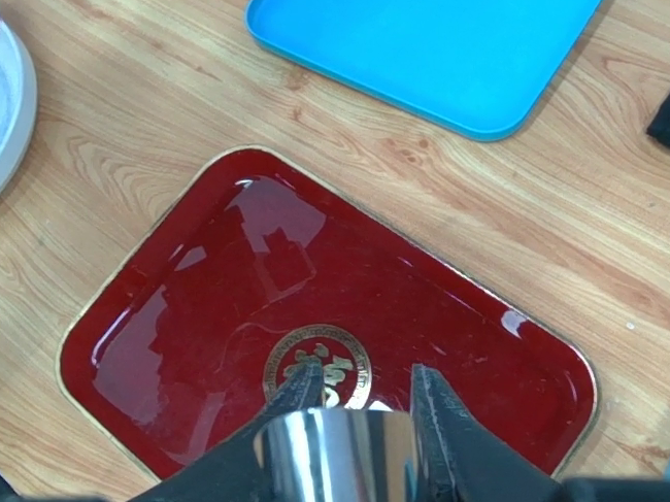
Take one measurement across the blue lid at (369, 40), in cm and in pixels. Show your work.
Actual size ≈ 18.2 cm
Edge pixels: (258, 40), (576, 40)
Apparent size = 576 - 258 = 318 px
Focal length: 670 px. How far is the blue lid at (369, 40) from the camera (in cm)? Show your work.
Depth = focal length * actual size / apparent size = 670 * 18.2 / 318 = 38.3 cm
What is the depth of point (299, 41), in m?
0.40
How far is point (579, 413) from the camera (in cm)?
29.7
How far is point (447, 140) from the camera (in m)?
0.36
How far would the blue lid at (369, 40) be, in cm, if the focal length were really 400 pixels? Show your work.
Depth = focal length * actual size / apparent size = 400 * 18.2 / 318 = 22.9 cm
